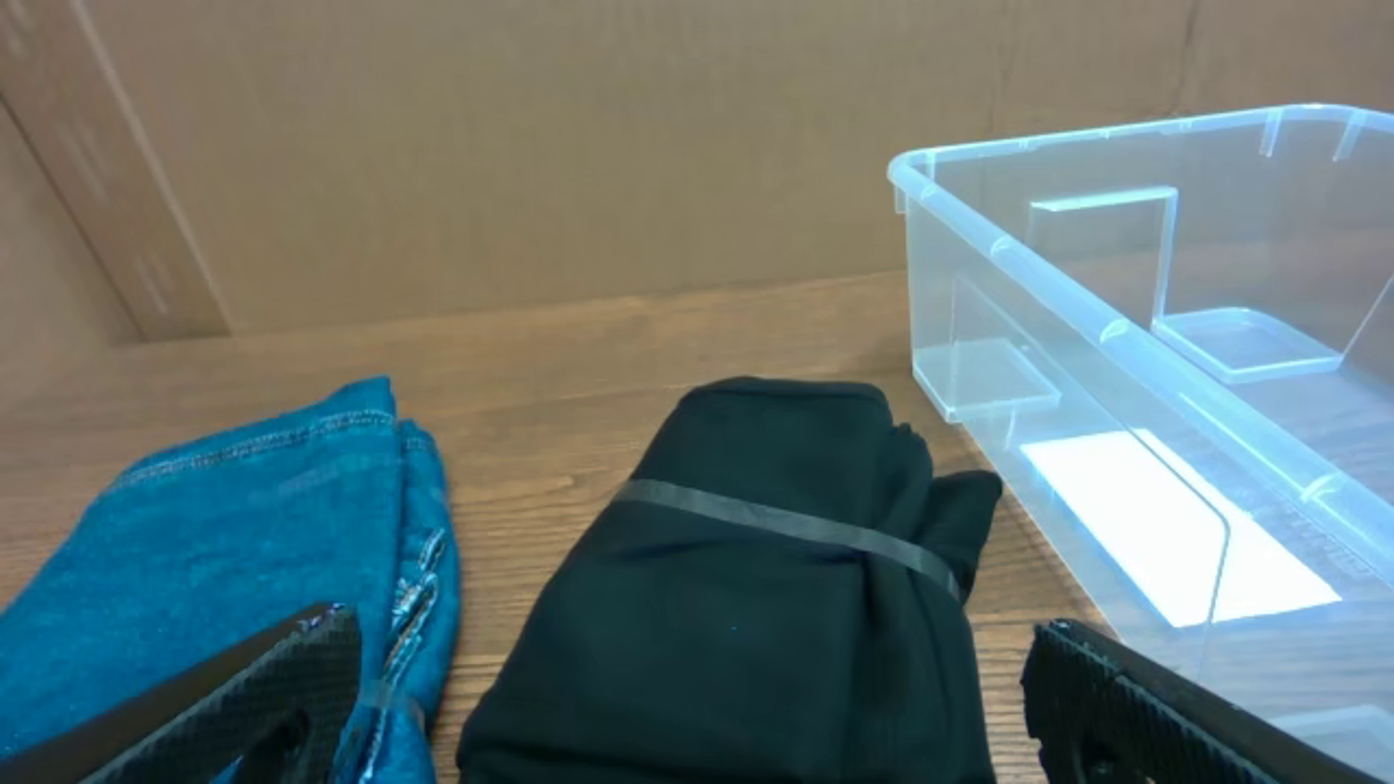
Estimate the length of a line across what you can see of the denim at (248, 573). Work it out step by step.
True span ~ 18.3 cm
Edge pixels: (49, 563), (458, 584)
Apparent span = sqrt((458 - 49)**2 + (584 - 563)**2) = 410 px
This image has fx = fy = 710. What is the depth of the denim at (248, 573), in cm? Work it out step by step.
Depth = focal length * true span / apparent span = 710 * 18.3 / 410 = 31.7 cm
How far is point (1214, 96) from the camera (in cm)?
55.1
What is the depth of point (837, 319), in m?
0.543
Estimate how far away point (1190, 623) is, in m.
0.224
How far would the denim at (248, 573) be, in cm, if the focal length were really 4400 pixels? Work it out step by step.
Depth = focal length * true span / apparent span = 4400 * 18.3 / 410 = 196.4 cm
